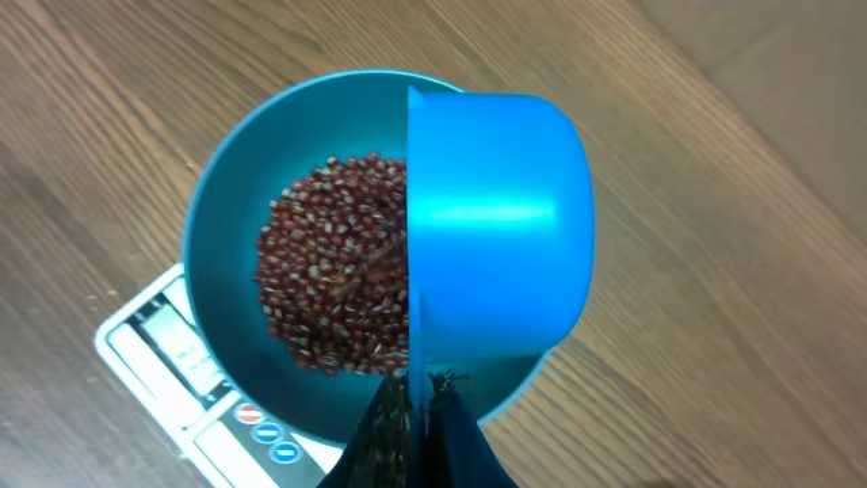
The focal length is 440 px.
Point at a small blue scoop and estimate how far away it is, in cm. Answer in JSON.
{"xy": [497, 175], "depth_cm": 10.5}
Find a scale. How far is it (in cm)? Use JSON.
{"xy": [239, 445], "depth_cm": 23.7}
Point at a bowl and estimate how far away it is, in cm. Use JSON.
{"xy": [339, 115], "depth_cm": 22.3}
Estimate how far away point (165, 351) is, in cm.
23.9
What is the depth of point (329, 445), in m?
0.168
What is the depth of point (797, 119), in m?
0.363
